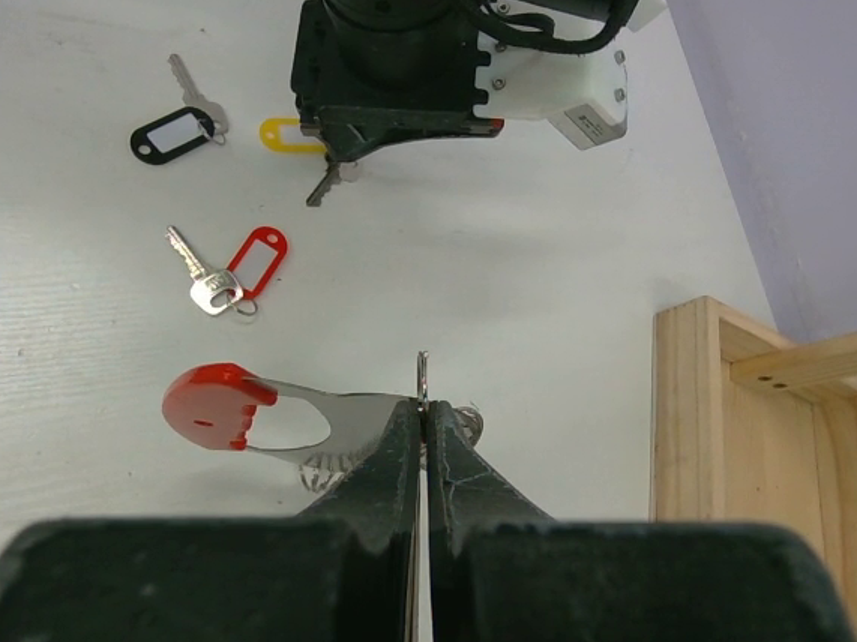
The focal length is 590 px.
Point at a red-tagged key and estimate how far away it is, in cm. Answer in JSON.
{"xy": [255, 264], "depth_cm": 32.3}
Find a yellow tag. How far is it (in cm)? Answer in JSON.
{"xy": [272, 126], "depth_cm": 35.3}
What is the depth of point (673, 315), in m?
0.473
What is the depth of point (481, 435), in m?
0.370
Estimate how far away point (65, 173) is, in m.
0.288
